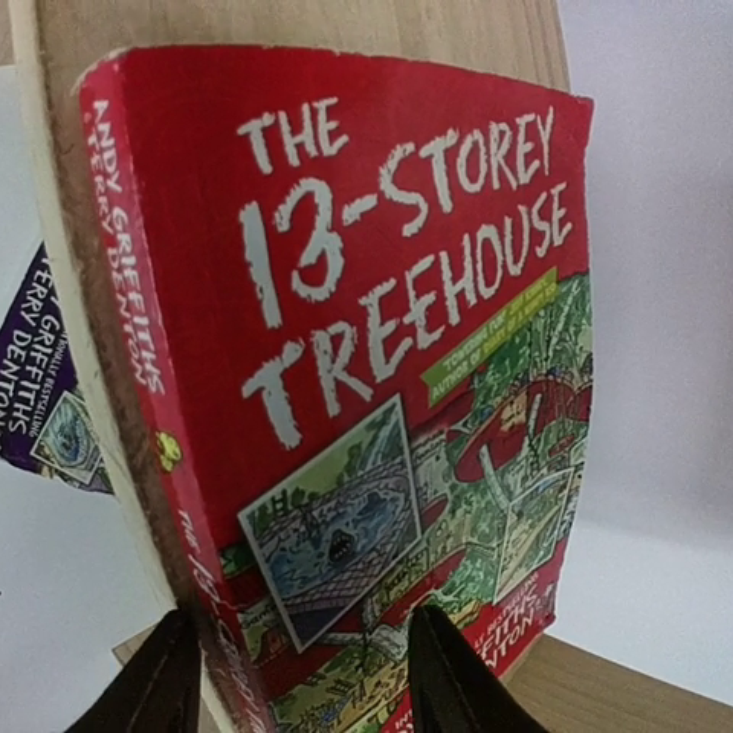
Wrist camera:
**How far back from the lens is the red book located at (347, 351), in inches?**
Estimated at 3.3 in.

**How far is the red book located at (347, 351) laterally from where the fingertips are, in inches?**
From here, 0.3 in right.

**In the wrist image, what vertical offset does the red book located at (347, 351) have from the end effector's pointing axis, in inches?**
It's 2.1 in up.

